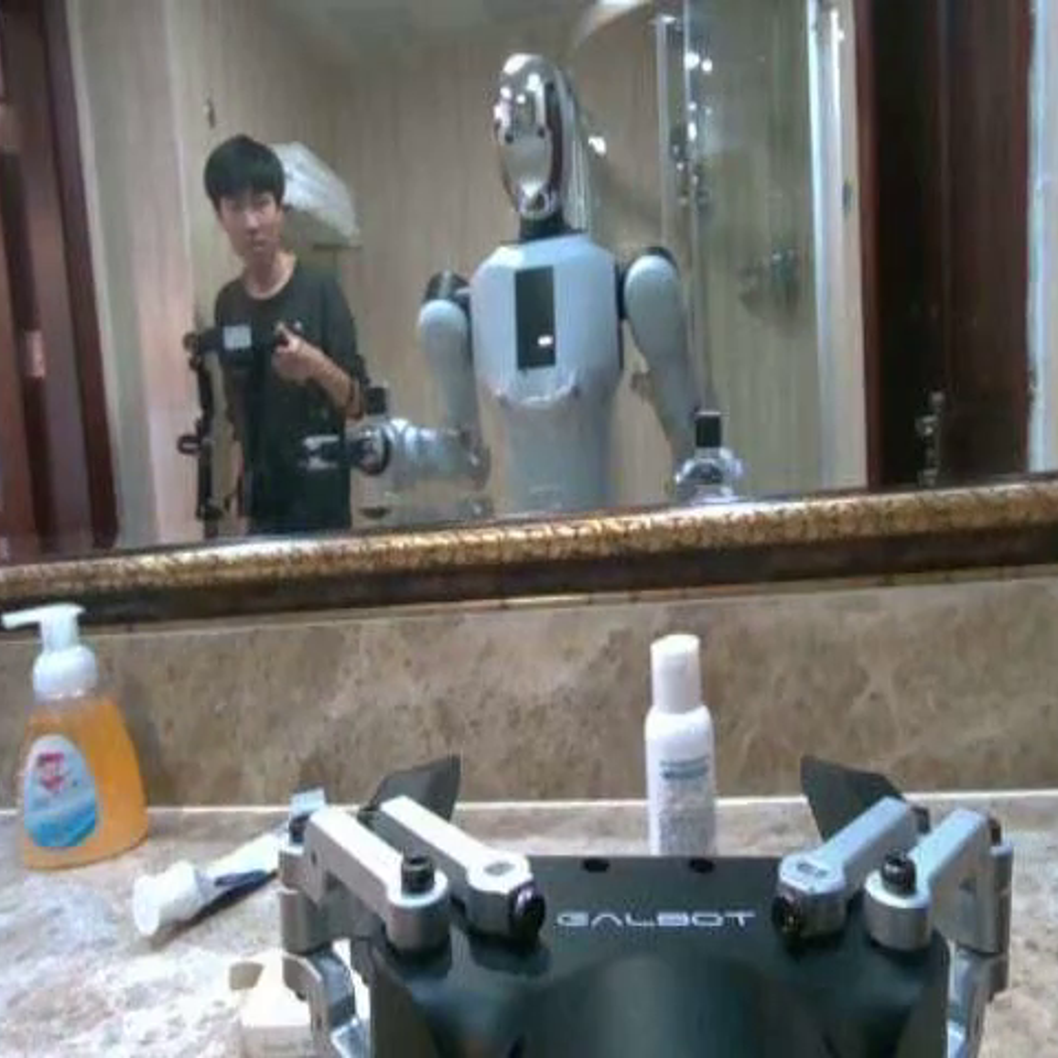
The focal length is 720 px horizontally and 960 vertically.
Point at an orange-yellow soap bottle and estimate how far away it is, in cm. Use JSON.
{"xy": [80, 752], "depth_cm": 56.8}
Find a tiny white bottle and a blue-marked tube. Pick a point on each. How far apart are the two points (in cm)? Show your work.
Tiny white bottle: pixel (679, 748), depth: about 38.9 cm
Blue-marked tube: pixel (206, 889), depth: about 48.3 cm
Gap in the image plane: about 32.4 cm
Depth gap = 48.3 - 38.9 = 9.4 cm
Total distance = sqrt(gap in the image plane^2 + depth gap^2) = sqrt(32.4^2 + 9.4^2) = 33.7 cm
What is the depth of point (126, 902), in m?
0.52
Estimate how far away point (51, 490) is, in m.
2.13
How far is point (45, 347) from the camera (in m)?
2.12
